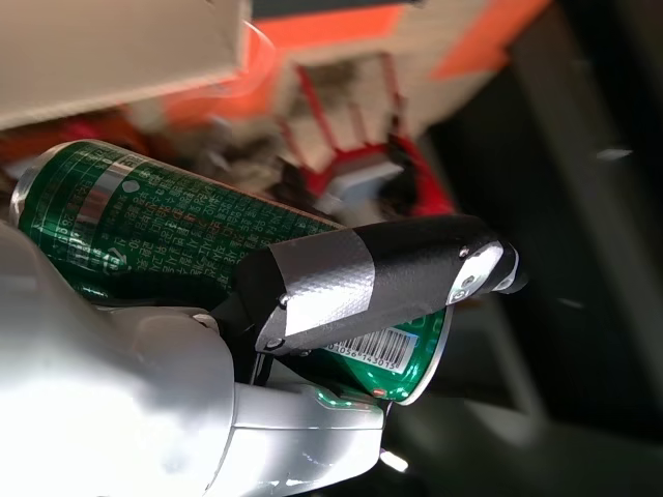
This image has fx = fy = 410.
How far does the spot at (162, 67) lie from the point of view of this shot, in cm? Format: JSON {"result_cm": 30.9}
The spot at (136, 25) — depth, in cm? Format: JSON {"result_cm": 30.5}
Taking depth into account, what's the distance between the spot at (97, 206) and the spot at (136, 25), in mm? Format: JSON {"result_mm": 262}
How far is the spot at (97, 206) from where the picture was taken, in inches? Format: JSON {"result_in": 4.4}
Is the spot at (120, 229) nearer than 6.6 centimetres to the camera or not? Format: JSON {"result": false}
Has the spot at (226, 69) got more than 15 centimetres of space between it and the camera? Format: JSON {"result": true}
